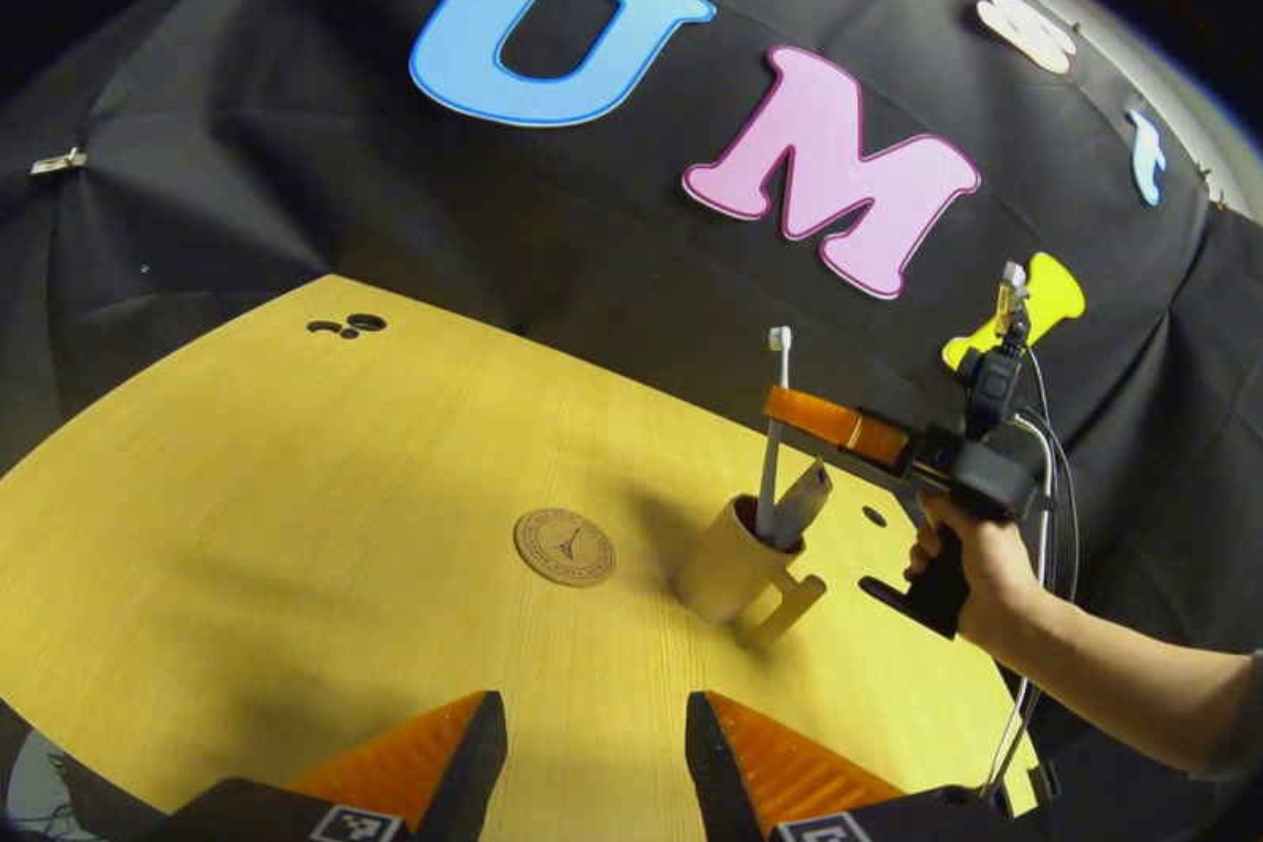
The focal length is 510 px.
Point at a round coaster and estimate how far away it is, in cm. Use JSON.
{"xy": [563, 546], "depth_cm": 41.8}
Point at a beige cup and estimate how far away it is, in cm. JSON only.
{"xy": [731, 565], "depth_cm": 38.4}
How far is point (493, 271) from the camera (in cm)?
63.3
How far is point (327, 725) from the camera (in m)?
0.214
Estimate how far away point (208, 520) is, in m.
0.273
